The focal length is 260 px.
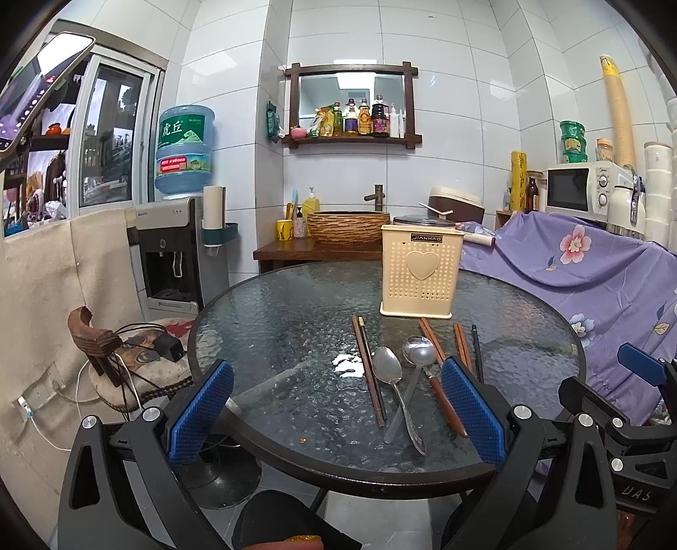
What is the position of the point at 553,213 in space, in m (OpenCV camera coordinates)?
(1.027, -0.341, 0.888)

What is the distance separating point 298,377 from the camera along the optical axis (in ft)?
0.992

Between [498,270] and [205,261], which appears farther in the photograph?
[205,261]

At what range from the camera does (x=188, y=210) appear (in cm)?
80.9

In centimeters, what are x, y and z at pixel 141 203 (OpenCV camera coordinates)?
(-91.7, -37.8, 91.6)

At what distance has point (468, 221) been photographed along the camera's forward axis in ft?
3.768

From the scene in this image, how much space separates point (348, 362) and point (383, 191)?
4.085 ft

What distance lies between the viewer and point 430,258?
0.414 m

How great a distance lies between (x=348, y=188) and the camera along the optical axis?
1394 mm

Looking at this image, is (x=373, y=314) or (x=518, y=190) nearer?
(x=373, y=314)

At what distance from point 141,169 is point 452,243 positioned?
4.209 ft

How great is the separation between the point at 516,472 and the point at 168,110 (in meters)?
1.269

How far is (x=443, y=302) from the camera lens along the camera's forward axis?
0.437m

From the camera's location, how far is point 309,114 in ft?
4.214

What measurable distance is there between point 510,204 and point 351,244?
99.0cm

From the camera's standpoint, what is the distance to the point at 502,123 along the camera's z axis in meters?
1.146

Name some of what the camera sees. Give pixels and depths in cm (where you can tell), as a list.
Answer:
- round glass table (288, 313)
- wooden-handled spoon (419, 353): 31.4 cm
- cream perforated utensil holder (420, 271): 42.5 cm
- plain metal spoon (392, 377): 28.7 cm
- basin counter (347, 231): 104.6 cm
- purple flowered cloth (584, 271)

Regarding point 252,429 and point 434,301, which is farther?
point 434,301
